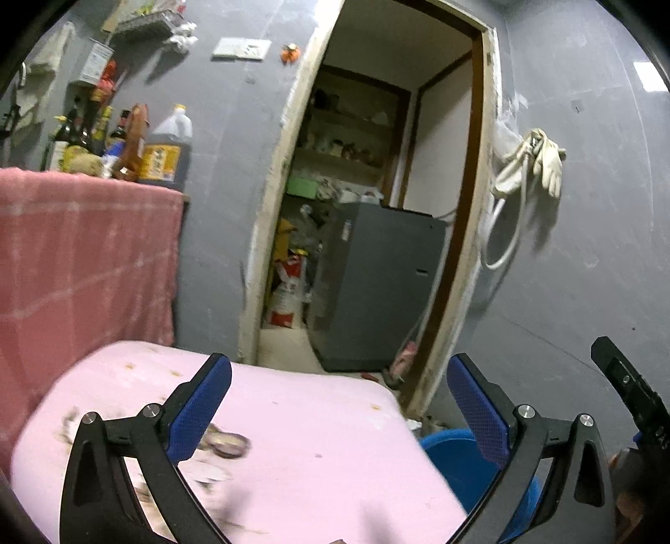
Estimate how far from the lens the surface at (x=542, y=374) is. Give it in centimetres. In camera coordinates, the surface at (x=542, y=374) has a depth of 56.0 cm.
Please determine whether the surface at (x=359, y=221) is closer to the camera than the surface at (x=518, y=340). Nope
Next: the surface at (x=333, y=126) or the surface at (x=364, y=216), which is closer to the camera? Measured from the camera, the closer of the surface at (x=333, y=126) and the surface at (x=364, y=216) is the surface at (x=364, y=216).
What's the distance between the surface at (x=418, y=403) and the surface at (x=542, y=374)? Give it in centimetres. The segment joining the surface at (x=418, y=403) and the surface at (x=542, y=374) has a length of 56.4 cm.
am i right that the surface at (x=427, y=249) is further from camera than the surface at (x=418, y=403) Yep
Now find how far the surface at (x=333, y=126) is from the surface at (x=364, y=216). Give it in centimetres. The estimated distance from the surface at (x=333, y=126) to the surface at (x=364, y=216) is 121.4 cm.
